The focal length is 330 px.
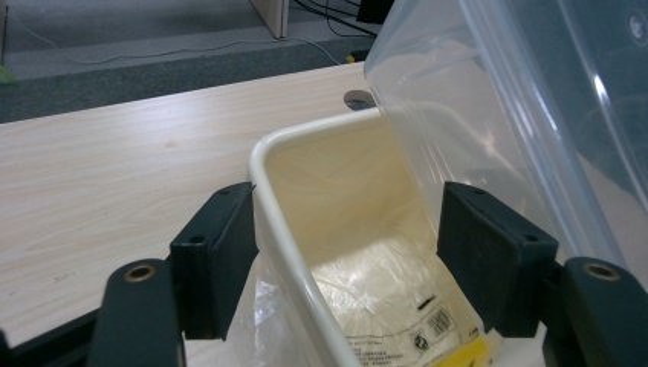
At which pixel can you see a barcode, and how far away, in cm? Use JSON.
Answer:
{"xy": [431, 324], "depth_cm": 28.7}

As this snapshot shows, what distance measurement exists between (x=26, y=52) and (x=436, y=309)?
197.6cm

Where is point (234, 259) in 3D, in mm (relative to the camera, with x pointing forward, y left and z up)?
(88, 24, -20)

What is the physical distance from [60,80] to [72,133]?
54.82 inches

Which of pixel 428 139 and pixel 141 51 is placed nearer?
pixel 428 139

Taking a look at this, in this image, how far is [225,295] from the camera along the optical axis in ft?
0.269

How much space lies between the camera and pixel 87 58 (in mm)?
1507

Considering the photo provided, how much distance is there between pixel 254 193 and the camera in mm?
166

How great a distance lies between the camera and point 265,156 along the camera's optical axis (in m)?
0.180

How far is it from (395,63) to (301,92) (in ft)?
0.995

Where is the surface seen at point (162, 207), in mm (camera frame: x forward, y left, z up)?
(321, 157, -23)

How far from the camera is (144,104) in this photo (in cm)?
40.3

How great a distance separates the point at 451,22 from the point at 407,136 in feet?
0.228

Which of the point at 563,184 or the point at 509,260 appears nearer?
the point at 509,260

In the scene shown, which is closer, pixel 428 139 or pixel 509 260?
pixel 509 260

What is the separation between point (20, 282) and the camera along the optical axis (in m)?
0.264

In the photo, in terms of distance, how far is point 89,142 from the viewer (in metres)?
0.356

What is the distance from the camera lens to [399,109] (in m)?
0.182
